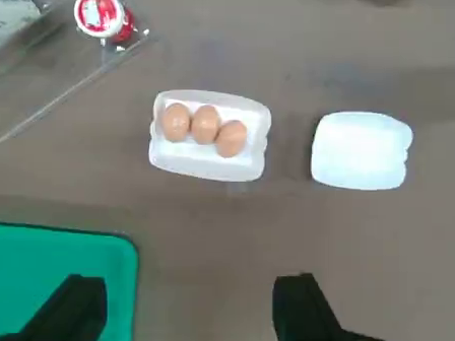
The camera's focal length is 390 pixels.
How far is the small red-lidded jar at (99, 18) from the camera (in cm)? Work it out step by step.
True size: about 5.4 cm
Edge pixels: (81, 30), (121, 5)
Size in pixels = sqrt((121 - 81)^2 + (30 - 5)^2) = 47 px
Depth = focal length * true size / size in pixels = 390 * 5.4 / 47 = 44.8 cm
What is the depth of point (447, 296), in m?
0.678
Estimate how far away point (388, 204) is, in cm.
63.9
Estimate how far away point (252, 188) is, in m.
0.625
